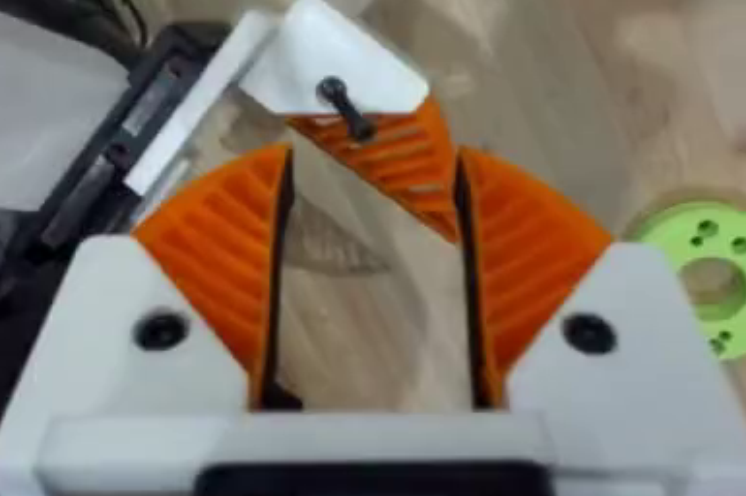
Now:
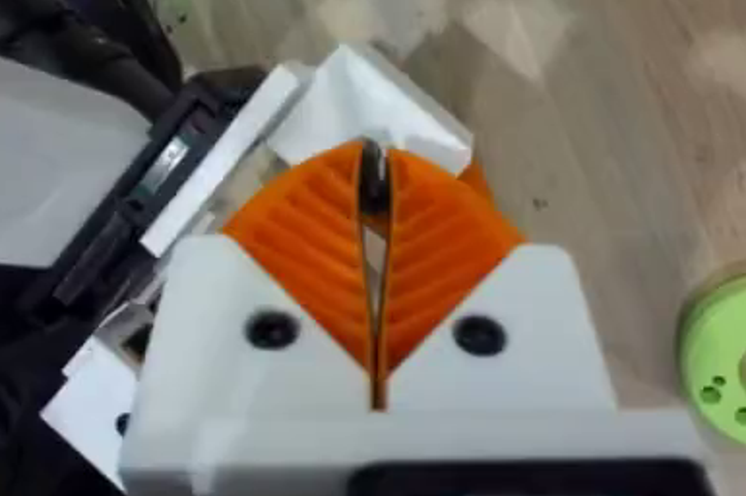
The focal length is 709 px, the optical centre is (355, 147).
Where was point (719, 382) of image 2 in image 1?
hidden
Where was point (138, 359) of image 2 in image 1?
hidden
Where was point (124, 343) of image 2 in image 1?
hidden
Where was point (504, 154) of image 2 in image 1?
[454, 107]
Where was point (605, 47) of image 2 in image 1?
[542, 2]
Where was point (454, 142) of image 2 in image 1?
[414, 81]
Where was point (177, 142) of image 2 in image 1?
[155, 86]
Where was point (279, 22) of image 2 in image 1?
out of view
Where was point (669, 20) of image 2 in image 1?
out of view
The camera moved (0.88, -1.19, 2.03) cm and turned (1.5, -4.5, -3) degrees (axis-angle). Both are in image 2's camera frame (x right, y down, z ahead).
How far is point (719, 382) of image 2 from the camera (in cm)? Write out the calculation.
Same point in image 1: hidden, so can't triangulate
Depth by eye ≈ 34.4 cm
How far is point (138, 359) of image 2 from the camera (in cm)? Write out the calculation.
Same point in image 1: hidden, so can't triangulate
Depth by eye ≈ 24.3 cm
